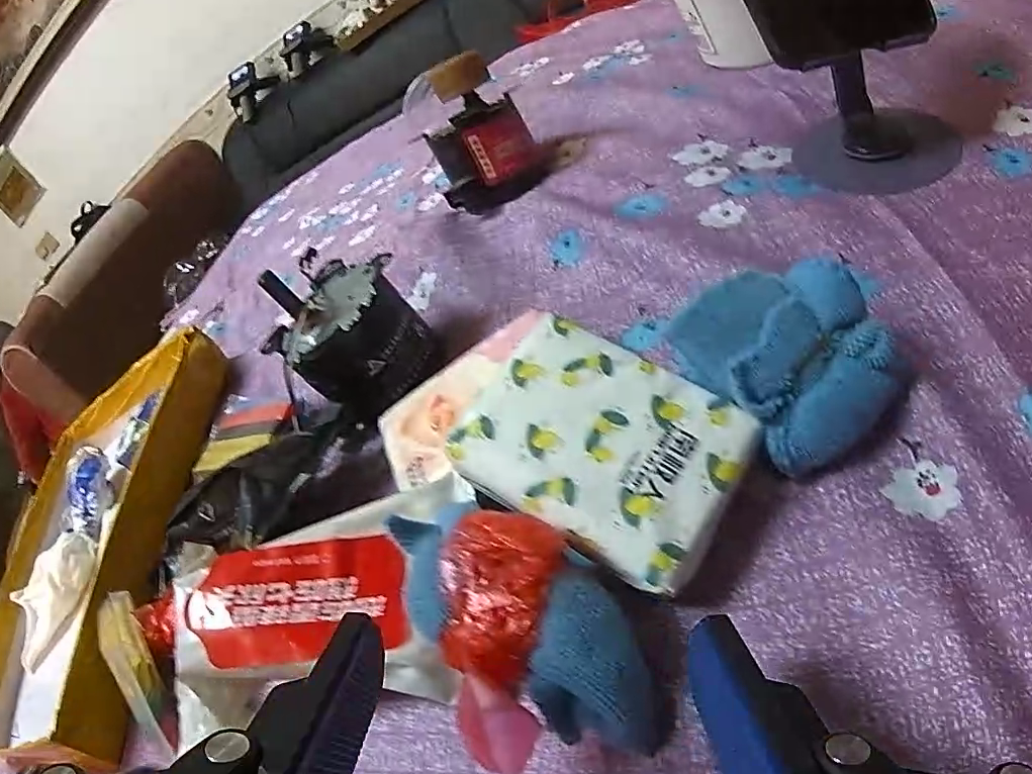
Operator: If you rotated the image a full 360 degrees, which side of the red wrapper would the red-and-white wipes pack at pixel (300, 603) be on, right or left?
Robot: Left.
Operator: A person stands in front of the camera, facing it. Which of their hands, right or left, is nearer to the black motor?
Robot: Right.
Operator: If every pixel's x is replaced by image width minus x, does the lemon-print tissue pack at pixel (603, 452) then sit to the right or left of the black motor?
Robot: Left.
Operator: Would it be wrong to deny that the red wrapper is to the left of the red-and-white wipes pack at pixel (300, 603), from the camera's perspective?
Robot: No.
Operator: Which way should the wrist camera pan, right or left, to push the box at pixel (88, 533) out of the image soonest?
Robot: Right.
